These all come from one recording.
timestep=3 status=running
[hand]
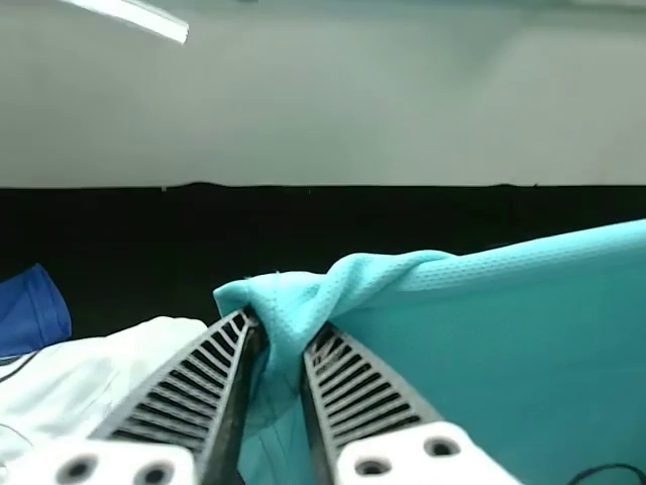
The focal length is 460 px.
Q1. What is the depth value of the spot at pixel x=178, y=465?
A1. 7.0 centimeters

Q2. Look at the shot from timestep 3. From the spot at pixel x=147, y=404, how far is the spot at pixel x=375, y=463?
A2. 4.3 centimeters

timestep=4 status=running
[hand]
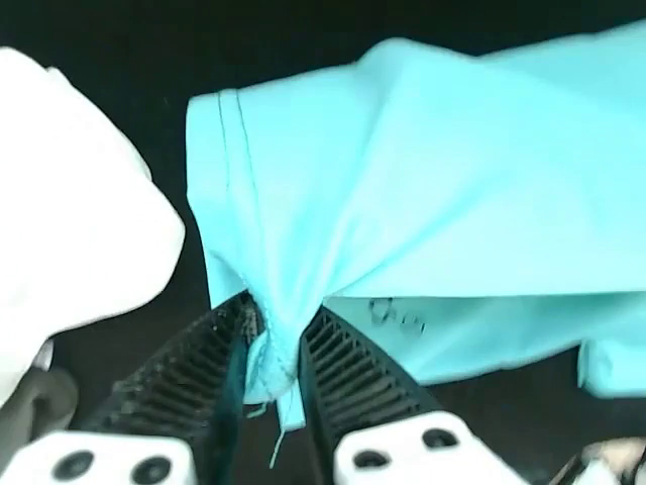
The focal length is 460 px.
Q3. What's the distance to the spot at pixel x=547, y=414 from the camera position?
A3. 24.8 centimeters

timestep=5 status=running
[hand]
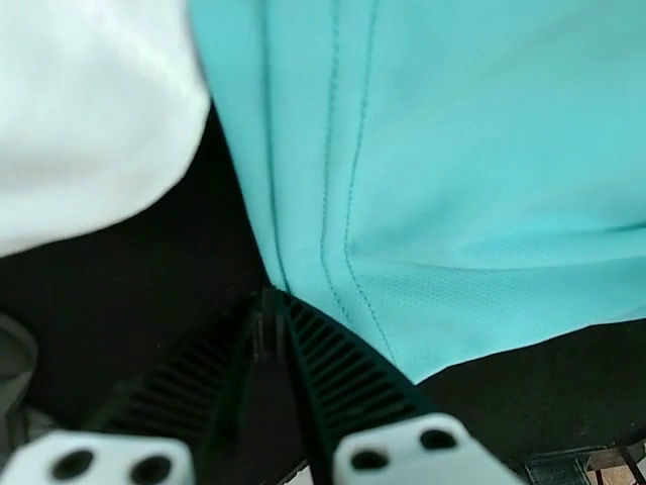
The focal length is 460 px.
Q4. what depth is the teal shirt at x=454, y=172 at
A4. 12.7 centimeters

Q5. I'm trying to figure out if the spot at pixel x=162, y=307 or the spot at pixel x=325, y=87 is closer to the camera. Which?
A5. the spot at pixel x=325, y=87

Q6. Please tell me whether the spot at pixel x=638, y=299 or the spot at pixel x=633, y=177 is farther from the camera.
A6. the spot at pixel x=638, y=299

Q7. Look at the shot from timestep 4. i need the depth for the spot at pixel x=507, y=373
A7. 24.1 centimeters

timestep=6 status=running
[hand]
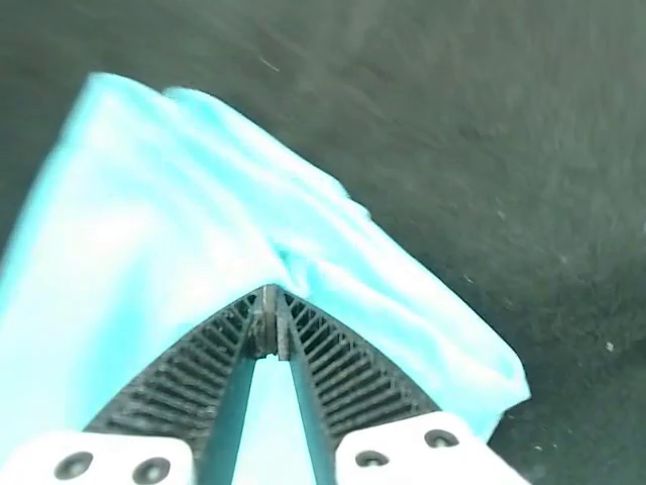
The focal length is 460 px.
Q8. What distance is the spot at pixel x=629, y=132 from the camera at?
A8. 14.0 centimeters

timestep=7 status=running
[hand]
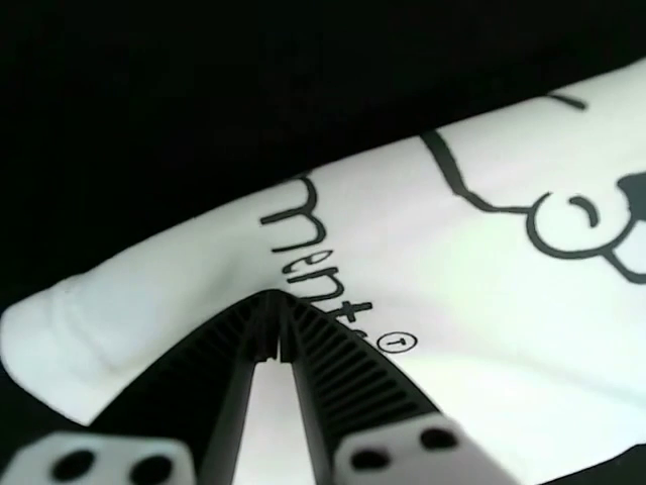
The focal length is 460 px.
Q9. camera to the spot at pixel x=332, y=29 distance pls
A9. 10.7 centimeters

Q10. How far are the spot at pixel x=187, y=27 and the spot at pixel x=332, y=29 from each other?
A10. 3.3 centimeters

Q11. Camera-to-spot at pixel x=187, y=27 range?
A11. 10.6 centimeters

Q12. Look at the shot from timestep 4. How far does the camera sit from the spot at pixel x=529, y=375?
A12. 24.1 centimeters

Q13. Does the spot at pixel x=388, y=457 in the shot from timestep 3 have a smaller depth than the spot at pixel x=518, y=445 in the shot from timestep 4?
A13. yes

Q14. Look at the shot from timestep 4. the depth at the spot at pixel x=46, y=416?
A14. 24.9 centimeters

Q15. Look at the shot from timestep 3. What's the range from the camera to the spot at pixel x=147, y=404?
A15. 8.6 centimeters

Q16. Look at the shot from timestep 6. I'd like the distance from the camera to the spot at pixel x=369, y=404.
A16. 8.7 centimeters

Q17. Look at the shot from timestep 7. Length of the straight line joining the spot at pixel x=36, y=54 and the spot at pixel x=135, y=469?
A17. 9.3 centimeters

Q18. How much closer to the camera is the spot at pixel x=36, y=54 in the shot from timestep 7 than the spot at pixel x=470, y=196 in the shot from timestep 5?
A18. 2.4 centimeters

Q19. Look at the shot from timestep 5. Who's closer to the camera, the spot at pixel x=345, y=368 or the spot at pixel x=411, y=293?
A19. the spot at pixel x=345, y=368

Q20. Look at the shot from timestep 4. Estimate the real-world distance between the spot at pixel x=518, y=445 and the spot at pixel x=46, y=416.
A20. 25.8 centimeters

